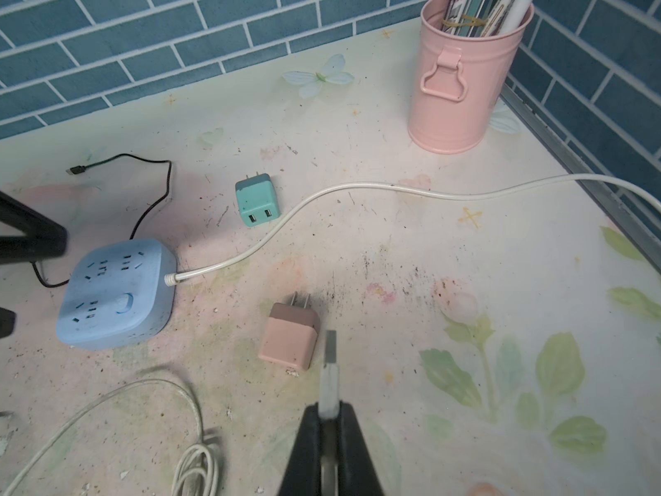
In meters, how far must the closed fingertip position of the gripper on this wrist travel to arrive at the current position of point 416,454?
0.154

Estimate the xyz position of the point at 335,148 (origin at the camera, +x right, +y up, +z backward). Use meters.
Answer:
(0.006, 0.122, -0.371)

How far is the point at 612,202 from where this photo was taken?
0.289m

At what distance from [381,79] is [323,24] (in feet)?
0.518

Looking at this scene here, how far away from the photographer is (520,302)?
248mm

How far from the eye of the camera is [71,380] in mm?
261

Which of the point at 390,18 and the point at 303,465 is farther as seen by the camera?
the point at 390,18

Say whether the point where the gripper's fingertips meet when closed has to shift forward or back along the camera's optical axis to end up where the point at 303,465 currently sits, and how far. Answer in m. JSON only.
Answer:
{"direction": "back", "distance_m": 0.027}

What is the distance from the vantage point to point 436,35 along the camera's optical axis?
265mm

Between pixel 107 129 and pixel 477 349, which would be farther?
pixel 107 129

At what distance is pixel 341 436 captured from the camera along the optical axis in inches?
3.00

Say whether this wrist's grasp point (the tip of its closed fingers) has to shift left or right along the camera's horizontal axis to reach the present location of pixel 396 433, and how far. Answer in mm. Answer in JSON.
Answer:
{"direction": "right", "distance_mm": 52}

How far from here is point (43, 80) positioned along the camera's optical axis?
460mm

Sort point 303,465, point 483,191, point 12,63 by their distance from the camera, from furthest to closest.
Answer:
point 12,63 → point 483,191 → point 303,465

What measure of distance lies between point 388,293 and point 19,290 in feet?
1.414

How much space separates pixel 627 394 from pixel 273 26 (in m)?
0.610

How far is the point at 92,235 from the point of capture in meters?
0.349

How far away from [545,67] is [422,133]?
0.713 ft

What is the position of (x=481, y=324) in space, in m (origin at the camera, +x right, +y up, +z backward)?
(0.130, -0.061, -0.242)

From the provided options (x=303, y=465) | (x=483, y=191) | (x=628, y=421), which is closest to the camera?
(x=303, y=465)

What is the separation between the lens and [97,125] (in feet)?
1.540

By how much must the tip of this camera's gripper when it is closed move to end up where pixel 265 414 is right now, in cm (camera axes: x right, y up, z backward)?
(-5.2, -7.6, -13.2)

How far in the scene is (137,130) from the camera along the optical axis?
0.448 m

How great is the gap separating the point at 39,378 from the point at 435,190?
448mm

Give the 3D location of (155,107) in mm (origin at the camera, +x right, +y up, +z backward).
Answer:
(-301, 223, -475)

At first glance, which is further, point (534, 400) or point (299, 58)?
point (299, 58)

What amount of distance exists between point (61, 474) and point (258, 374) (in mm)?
179
